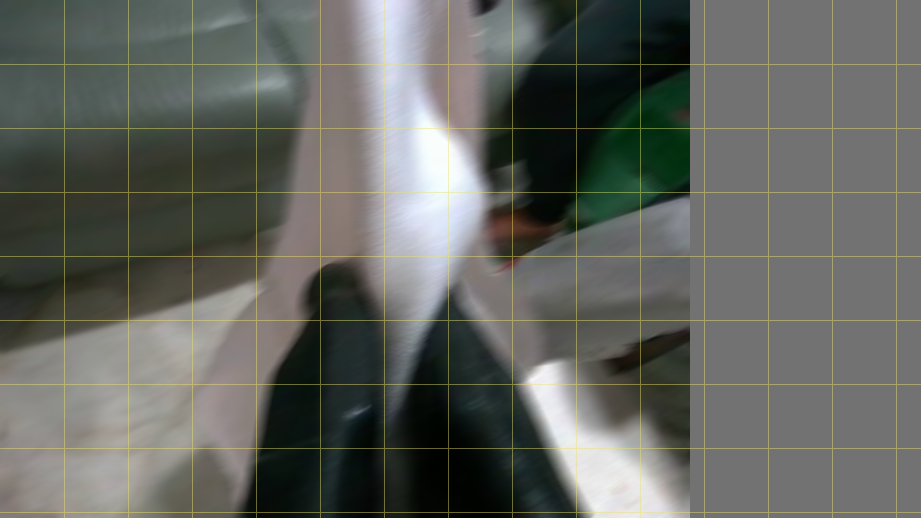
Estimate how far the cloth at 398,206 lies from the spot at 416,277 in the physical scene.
1.2 centimetres
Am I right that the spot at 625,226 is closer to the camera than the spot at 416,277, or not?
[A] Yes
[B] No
B
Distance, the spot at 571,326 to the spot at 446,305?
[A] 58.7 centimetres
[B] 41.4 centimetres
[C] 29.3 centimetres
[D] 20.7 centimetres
C
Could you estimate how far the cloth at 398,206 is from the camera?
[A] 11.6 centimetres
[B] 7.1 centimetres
B
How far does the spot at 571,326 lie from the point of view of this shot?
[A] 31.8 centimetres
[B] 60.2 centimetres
A
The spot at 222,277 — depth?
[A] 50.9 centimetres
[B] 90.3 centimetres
B
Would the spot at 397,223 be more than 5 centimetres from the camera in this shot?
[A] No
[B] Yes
B
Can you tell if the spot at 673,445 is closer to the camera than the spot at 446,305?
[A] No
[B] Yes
A
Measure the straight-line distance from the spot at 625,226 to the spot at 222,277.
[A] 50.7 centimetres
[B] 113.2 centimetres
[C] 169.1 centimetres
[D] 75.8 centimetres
D
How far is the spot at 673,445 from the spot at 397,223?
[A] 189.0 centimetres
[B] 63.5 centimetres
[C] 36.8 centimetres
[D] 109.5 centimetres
D
